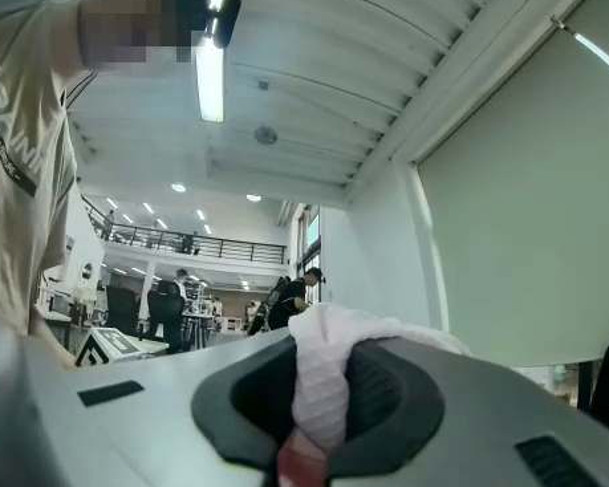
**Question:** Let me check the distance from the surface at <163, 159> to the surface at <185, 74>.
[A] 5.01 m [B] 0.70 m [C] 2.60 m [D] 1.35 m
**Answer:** D

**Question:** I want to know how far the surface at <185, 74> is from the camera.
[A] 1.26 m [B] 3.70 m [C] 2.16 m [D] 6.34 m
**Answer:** A

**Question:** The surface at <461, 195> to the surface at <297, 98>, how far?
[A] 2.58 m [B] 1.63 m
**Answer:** B

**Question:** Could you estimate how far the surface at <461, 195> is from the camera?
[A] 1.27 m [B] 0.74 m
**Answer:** A

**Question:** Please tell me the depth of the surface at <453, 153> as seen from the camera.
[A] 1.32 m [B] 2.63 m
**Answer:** A

